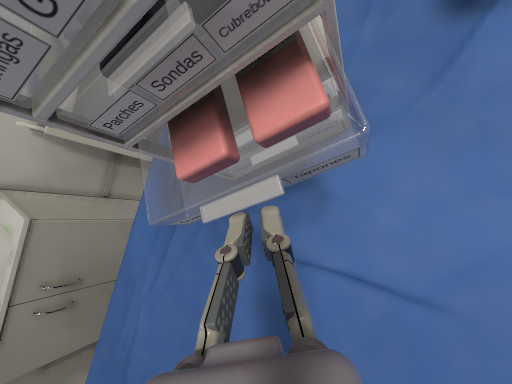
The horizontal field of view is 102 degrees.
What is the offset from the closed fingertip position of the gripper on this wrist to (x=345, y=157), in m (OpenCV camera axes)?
(0.052, -0.045, -0.008)

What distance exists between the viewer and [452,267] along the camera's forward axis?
7.54 inches

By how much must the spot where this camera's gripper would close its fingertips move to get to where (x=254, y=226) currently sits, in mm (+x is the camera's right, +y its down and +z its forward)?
(-2, 24, 164)

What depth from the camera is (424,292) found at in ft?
0.647

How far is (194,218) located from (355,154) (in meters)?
0.127

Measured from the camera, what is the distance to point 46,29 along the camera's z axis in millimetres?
85

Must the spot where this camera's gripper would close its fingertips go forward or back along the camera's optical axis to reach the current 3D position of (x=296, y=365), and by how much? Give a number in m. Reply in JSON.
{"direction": "back", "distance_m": 0.081}

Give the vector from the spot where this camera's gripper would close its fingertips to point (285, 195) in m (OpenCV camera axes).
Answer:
(0.039, -0.020, 0.148)

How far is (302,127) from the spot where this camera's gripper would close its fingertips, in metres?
0.077

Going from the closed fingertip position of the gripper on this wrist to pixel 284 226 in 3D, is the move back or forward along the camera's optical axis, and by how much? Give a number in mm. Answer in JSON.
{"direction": "forward", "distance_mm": 144}

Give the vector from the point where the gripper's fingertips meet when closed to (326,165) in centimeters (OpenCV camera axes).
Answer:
(4.3, -4.1, -0.3)

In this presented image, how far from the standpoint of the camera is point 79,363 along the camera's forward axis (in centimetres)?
103.6

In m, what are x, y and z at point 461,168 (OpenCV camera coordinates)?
(0.197, -0.023, 0.198)

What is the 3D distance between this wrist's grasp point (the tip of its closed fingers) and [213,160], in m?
0.066

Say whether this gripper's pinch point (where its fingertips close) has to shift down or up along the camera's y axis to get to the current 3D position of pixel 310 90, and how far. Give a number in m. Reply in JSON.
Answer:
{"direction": "up", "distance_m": 0.088}

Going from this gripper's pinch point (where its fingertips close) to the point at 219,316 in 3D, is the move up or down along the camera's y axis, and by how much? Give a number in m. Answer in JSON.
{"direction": "down", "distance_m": 0.020}

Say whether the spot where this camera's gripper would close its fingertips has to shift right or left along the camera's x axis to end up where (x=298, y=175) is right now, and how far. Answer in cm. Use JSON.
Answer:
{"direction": "right", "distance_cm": 2.7}

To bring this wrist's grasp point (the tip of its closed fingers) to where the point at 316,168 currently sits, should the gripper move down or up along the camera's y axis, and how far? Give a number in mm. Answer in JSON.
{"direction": "up", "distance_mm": 39}
